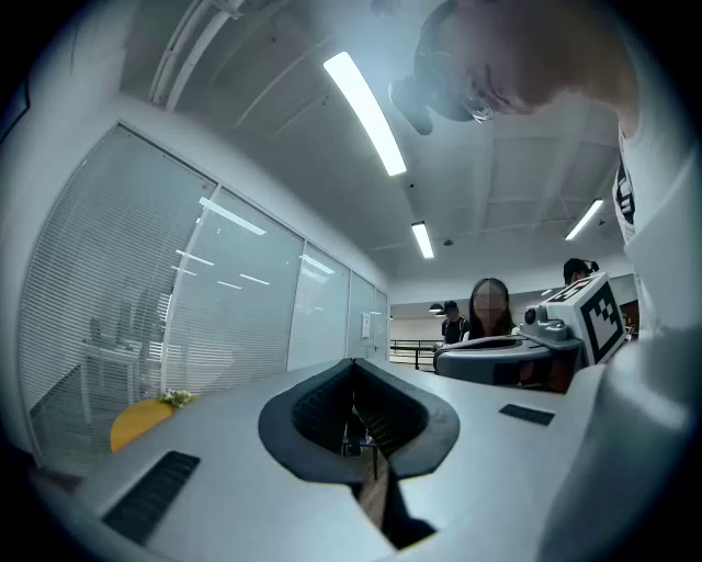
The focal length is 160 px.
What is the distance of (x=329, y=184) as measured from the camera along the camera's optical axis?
8.682ft

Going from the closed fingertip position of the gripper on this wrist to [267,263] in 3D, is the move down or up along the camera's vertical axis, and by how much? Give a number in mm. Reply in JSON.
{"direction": "up", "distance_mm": 213}

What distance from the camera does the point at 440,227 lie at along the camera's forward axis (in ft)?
12.06

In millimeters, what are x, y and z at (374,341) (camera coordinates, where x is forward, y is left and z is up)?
(3479, -504, -1356)

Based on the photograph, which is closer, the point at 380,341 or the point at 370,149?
the point at 370,149

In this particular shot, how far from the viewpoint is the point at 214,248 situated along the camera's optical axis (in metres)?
1.10

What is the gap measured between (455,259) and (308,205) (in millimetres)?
4049

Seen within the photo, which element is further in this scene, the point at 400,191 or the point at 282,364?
the point at 400,191

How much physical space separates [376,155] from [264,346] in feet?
9.48

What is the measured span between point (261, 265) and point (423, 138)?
278.6cm

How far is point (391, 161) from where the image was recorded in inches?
57.21

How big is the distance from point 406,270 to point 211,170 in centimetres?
472.5

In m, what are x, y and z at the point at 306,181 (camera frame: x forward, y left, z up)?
(2.139, 0.645, 1.416)

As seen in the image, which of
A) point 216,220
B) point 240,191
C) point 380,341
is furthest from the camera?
point 380,341

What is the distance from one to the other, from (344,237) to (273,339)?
204.9 centimetres

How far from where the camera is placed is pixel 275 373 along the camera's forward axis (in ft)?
4.70

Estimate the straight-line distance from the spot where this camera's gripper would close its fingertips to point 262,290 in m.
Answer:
1.60

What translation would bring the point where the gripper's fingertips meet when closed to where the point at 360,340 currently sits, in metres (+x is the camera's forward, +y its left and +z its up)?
(2.812, -0.153, -1.060)

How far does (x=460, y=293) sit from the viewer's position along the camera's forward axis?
12.811 ft

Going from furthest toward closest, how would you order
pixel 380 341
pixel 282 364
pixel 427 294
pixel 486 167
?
pixel 427 294 → pixel 380 341 → pixel 486 167 → pixel 282 364

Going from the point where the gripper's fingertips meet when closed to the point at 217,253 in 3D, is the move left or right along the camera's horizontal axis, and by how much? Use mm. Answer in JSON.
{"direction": "left", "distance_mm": 1096}

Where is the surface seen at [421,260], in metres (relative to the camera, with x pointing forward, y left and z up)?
(4.596, -2.044, 0.564)

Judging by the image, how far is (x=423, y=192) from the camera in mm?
2824

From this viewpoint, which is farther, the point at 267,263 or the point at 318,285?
the point at 318,285

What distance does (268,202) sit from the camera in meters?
1.57

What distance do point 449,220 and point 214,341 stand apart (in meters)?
4.48

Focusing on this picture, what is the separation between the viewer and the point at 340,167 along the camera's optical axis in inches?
91.96
